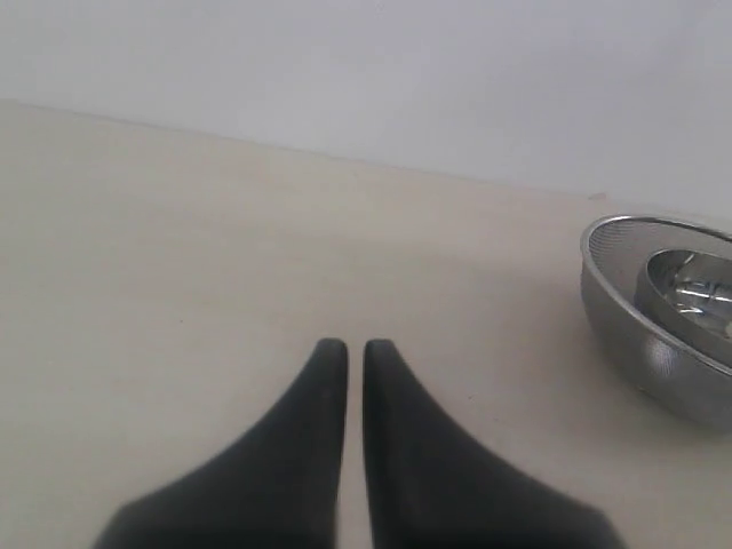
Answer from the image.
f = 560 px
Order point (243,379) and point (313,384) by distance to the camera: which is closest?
Point (313,384)
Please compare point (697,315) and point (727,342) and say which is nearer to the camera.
Point (727,342)
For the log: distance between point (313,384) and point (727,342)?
36.2 cm
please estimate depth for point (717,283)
46.3 cm
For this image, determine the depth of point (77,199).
50.3 cm
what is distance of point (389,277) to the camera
48.1 cm
